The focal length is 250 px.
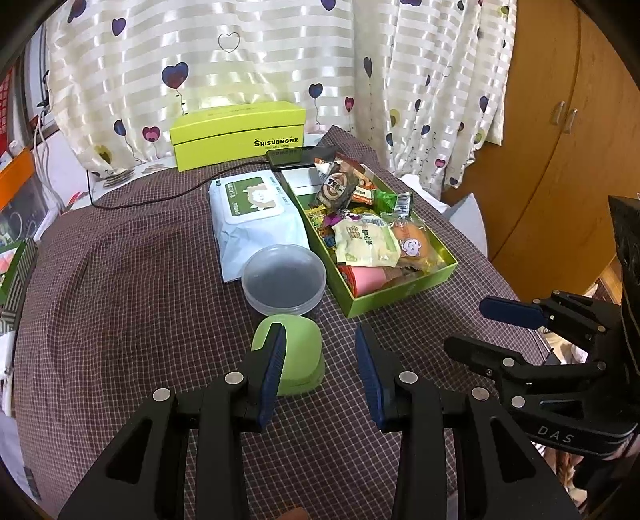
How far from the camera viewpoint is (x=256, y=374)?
0.08 m

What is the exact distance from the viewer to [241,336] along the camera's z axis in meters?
0.22

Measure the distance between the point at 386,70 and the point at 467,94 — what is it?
16.30 inches

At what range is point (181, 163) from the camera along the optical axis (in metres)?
0.40

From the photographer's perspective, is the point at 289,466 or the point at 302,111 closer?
the point at 289,466

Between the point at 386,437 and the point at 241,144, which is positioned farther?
the point at 241,144

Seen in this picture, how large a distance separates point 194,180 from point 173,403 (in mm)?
433

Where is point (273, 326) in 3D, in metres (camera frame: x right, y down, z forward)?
(-0.022, 0.028, 0.117)

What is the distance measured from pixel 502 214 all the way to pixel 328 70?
0.81 m

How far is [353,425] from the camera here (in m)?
0.17

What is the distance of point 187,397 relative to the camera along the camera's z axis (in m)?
0.07

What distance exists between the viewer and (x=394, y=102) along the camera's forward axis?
0.58m

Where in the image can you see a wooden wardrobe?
(560, 160)

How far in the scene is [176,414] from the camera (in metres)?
0.06

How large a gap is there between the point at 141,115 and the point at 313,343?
611 millimetres

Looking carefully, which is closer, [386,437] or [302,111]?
[386,437]

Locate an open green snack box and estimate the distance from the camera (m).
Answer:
(400, 292), 0.243 m

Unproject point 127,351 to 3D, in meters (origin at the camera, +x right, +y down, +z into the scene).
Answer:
(-0.197, 0.086, 0.186)

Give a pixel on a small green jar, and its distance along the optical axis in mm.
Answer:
[300, 360], 151 mm

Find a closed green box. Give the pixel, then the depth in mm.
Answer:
(240, 132), 414 mm

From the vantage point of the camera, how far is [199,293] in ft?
0.81

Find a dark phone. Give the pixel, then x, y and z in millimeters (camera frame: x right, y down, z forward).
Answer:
(292, 158), at (-50, -216, 451)
